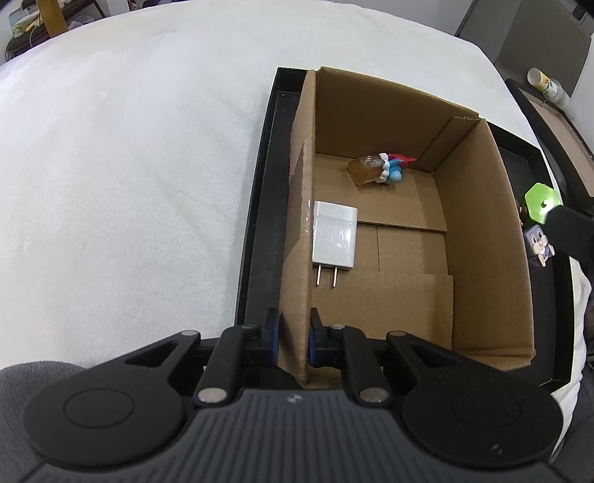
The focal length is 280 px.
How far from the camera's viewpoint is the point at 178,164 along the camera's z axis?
0.245 meters

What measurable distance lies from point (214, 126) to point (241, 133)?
0.032 m

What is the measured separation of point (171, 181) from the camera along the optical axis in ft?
0.780

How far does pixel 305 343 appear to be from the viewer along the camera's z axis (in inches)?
4.38

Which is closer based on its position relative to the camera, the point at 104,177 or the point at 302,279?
the point at 302,279

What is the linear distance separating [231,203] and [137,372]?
18.9 cm

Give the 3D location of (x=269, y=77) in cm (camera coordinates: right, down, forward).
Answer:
(-3.0, -21.4, 30.0)

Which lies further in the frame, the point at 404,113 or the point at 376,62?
the point at 376,62

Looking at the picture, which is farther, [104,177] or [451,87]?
[451,87]

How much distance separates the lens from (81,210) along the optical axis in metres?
0.220

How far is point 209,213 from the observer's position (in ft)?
0.759

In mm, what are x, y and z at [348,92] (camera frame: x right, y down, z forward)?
(40, -113, 177)

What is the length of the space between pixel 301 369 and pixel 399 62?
0.459m

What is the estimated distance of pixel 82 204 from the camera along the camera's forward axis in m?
0.222

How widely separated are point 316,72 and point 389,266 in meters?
0.161

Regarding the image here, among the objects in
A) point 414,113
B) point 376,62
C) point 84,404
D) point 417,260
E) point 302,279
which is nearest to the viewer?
point 84,404

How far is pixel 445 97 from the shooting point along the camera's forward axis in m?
0.334

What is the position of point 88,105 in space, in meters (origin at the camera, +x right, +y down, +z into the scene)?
(-0.286, -0.200, 0.269)

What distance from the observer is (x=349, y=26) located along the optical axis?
379 millimetres

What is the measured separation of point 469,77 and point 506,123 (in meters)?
0.117

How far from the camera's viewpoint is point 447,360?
0.072 metres

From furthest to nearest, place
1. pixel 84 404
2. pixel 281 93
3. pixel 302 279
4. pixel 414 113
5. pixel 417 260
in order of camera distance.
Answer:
pixel 281 93 → pixel 417 260 → pixel 414 113 → pixel 302 279 → pixel 84 404

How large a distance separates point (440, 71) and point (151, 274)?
1.708ft
